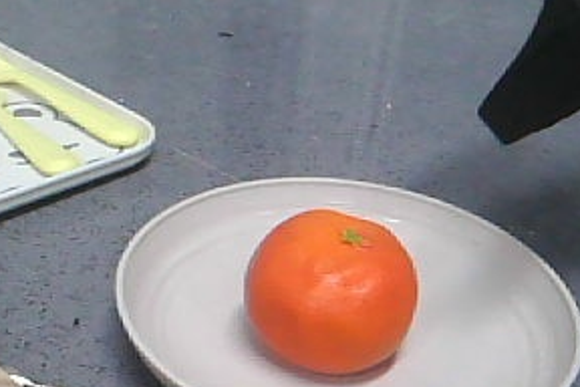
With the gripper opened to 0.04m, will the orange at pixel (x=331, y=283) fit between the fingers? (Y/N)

N.

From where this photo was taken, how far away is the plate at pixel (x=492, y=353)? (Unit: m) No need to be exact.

Roughly 0.43m.

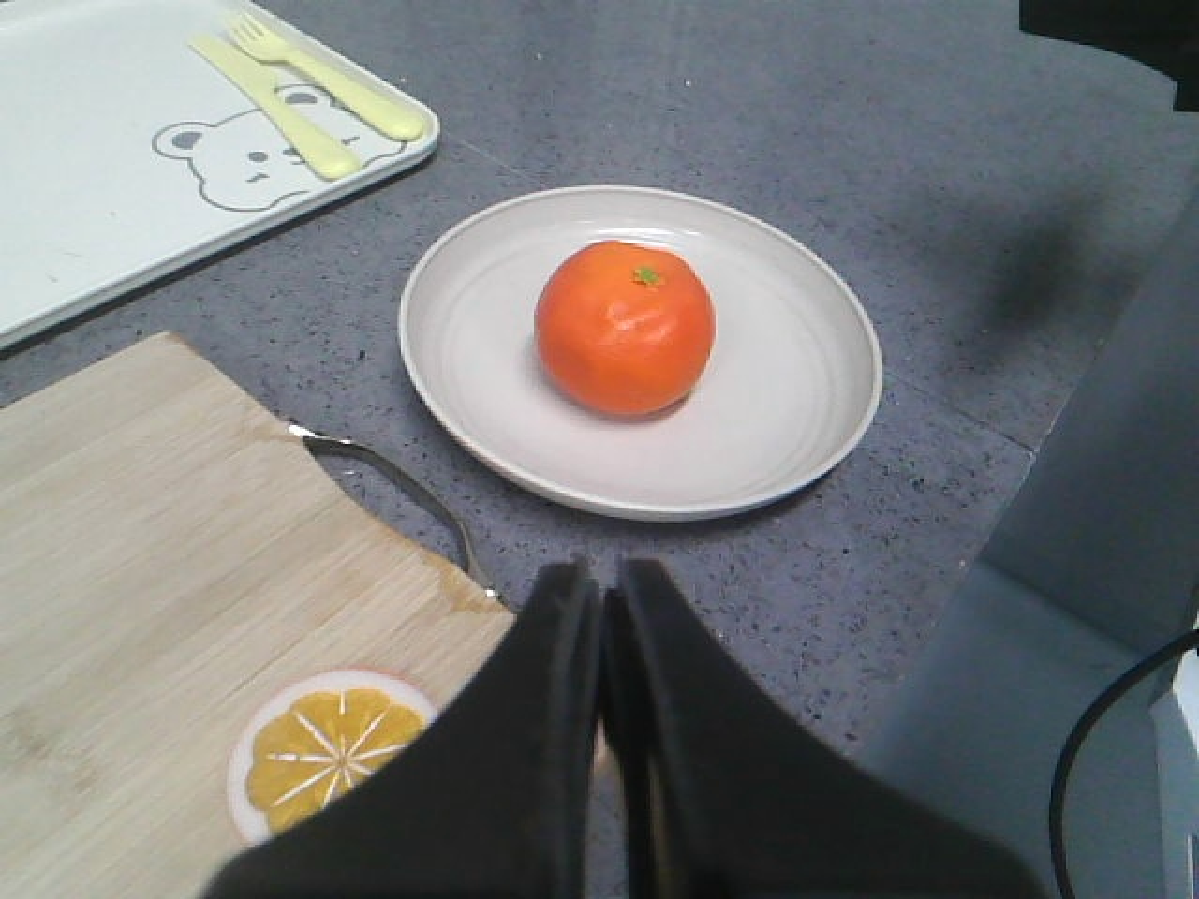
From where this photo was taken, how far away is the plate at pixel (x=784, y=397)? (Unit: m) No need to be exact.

Roughly 0.39m.

